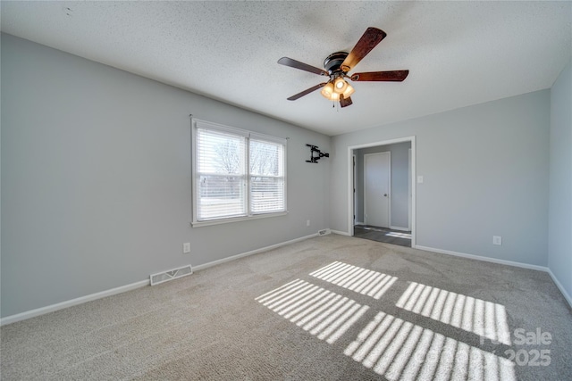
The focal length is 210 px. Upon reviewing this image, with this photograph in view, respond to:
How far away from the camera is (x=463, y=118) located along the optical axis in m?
3.30

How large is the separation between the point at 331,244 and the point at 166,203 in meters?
2.94

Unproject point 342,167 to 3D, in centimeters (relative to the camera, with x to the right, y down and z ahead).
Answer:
(135, -55, 489)

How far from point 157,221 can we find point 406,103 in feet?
12.6

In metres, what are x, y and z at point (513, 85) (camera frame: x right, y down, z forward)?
(2.88, -1.33, 2.60)

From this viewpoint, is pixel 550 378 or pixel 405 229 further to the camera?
pixel 405 229

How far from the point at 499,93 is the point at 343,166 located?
269cm

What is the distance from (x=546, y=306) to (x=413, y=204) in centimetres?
210

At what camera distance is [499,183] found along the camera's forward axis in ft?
9.95

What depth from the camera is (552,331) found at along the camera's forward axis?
1.59m

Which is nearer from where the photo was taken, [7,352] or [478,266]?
[7,352]

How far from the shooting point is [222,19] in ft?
5.19

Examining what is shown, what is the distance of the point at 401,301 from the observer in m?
2.04

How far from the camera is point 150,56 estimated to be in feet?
6.67

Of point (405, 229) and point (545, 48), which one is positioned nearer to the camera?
point (545, 48)

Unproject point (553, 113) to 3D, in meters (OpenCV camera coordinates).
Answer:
(3.32, -0.95, 2.55)

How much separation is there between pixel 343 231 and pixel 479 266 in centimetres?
241

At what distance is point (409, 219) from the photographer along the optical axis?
529 centimetres

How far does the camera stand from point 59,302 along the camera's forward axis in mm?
1935

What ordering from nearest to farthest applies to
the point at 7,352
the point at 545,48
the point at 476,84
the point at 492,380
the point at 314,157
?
1. the point at 492,380
2. the point at 7,352
3. the point at 545,48
4. the point at 476,84
5. the point at 314,157

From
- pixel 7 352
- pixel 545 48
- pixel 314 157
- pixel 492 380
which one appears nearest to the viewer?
pixel 492 380

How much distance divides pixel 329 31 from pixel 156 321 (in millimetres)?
2853

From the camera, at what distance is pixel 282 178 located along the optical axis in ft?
13.1
